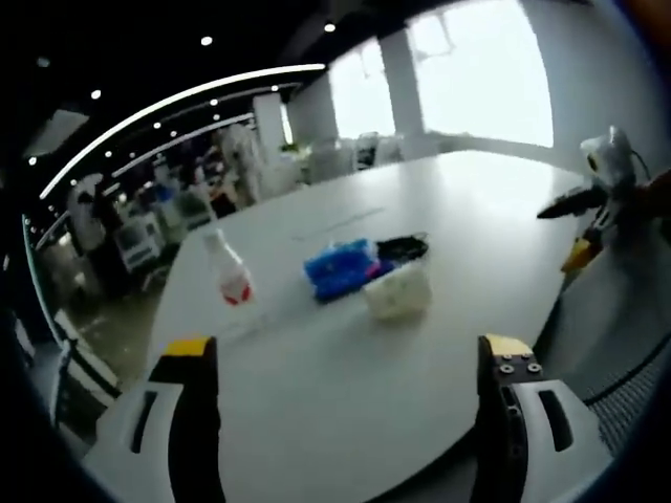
1. As seen in the photo, which lies farther from the camera: point 310,393 or point 165,343?
Point 165,343
2. Which of point 277,66 or point 432,102 is the shorter distance from the camera?
Point 432,102
3. From this vantage point, how far off is point 202,278?
0.51 m
4. From the camera, how far is point 200,198?
2.04 m
5. distance point 310,393 and point 161,165
4.11 m
